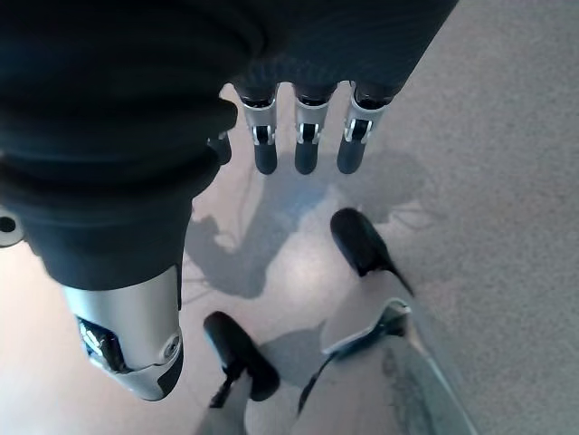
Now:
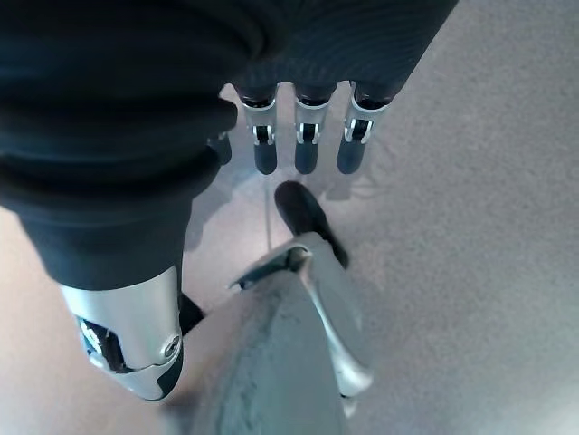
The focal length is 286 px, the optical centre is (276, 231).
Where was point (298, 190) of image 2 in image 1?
[356, 219]
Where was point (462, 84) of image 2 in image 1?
[541, 106]
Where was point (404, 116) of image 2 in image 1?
[475, 141]
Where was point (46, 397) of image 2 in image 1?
[97, 420]
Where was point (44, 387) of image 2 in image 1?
[96, 410]
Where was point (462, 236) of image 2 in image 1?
[552, 273]
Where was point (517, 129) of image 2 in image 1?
out of view
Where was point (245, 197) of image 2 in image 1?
[299, 226]
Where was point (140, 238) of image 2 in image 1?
on the gripper
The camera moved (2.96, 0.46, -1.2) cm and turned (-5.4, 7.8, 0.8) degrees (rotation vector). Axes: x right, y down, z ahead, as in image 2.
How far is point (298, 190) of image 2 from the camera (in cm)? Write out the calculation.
In image 1: (356, 219)
Lens distortion: small
Without the rotation = (356, 219) rotated by (5.4, -7.8, -0.8) degrees = (315, 192)
Parallax in x = 315 - 298 = 17 px
Pixels from centre = 315 - 276 = 39 px
Depth = (focal length * move right - pixels from centre * move ahead) / parallax = (286 * 2.96 - 39 * (-1.2)) / 17 = (846.56 - (-46.8)) / 17 = 893.36 / 17 = 52.6 cm
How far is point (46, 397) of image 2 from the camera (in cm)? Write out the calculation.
In image 1: (97, 420)
Lens distortion: small
Without the rotation = (97, 420) rotated by (5.4, -7.8, -0.8) degrees = (53, 402)
Parallax in x = 53 - 46 = 7 px, too small to triangulate
Estimated depth: about 70.8 cm
